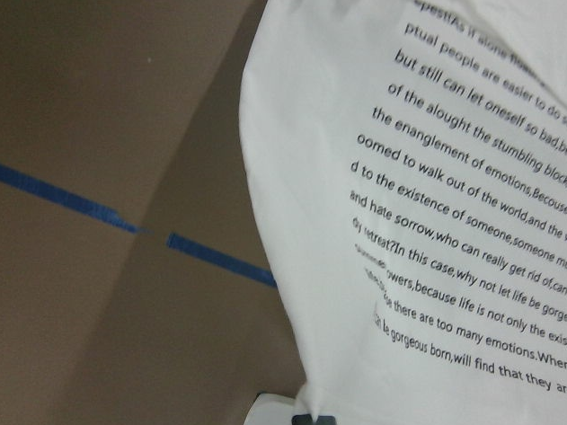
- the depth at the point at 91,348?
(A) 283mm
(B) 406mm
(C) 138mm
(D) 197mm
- (A) 283mm
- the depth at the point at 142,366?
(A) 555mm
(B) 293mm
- (B) 293mm
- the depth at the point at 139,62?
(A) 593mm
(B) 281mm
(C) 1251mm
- (B) 281mm
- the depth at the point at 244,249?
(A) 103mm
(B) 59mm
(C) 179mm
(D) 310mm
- (D) 310mm
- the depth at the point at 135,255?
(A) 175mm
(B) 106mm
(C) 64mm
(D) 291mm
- (D) 291mm
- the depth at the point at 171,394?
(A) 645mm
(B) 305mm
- (B) 305mm
